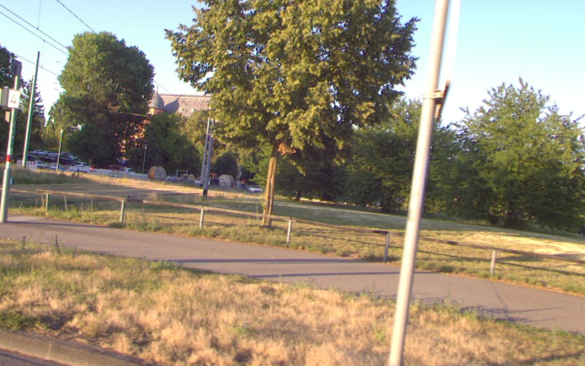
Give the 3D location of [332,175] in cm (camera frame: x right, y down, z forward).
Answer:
(384, -70, 5142)

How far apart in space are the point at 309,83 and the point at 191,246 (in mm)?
5192

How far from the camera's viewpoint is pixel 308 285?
750 centimetres

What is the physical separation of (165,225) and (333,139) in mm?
5777

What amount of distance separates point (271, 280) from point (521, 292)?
16.5 ft

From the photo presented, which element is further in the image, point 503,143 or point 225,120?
point 503,143

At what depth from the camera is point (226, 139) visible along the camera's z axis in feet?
47.6

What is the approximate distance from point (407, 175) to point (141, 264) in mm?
34635

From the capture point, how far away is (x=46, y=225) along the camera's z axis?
40.2 ft

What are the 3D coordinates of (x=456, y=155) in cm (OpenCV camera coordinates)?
(1142, -186, 3802)

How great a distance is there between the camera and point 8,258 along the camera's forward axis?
6991mm

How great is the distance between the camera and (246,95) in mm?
16026

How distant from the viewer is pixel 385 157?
46.0 metres

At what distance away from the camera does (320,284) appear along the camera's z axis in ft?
28.6

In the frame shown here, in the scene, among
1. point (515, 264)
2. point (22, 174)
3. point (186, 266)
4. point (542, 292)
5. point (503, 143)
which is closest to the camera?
point (186, 266)

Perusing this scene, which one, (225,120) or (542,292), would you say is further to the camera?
(225,120)

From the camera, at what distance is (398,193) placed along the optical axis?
43.1 metres

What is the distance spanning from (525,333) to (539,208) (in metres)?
30.6

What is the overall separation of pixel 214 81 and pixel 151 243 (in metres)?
6.31

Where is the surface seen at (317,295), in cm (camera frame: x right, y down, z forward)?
(34, 151, 747)

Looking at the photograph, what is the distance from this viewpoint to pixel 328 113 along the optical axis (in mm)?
14612

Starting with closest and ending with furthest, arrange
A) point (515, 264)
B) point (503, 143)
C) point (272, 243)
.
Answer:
1. point (272, 243)
2. point (515, 264)
3. point (503, 143)

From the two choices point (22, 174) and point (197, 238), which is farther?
point (22, 174)
